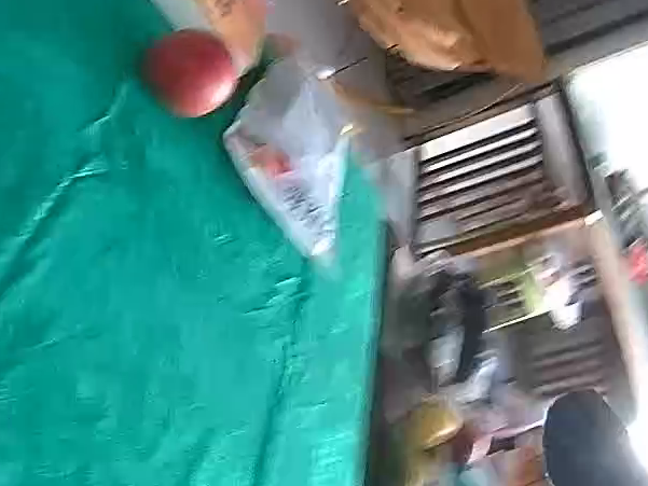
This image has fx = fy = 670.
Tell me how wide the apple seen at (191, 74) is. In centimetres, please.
6.7 cm
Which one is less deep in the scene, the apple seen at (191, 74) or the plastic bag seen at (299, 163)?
The apple
